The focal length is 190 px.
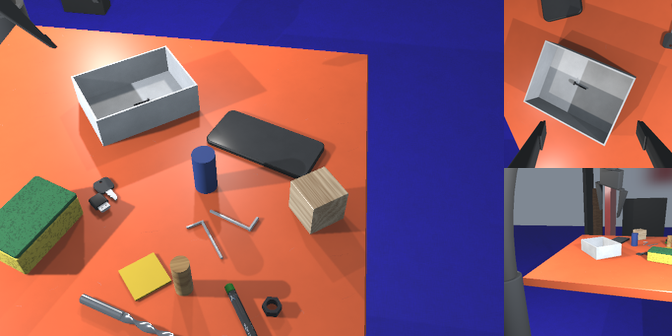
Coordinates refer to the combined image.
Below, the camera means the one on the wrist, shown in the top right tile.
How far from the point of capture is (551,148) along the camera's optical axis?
14.64 inches

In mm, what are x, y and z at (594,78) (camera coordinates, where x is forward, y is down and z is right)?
(334, -9, 10)

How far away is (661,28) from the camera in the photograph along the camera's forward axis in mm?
302

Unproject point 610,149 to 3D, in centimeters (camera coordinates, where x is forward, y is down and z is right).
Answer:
(34.0, 11.5, 4.0)

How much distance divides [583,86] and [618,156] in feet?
0.453

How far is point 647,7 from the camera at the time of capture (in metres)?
0.304

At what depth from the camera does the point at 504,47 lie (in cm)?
38.1

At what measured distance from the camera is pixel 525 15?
1.190 ft

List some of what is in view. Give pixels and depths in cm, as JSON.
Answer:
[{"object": "tray", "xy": [574, 100], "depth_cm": 34.7}, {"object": "bolt", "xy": [579, 85], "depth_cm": 33.7}]

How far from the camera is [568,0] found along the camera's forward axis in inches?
12.94

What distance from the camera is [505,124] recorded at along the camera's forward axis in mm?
1177

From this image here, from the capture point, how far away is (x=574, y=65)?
1.121ft
